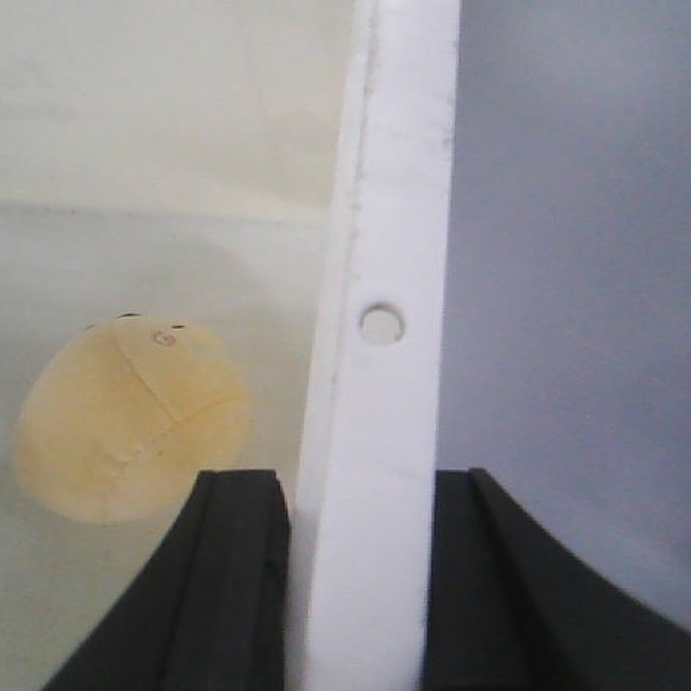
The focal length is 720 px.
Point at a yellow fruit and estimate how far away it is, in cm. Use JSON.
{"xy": [137, 427], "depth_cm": 25.3}
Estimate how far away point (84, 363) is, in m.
0.263
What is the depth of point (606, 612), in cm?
7.5
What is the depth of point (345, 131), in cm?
11.8
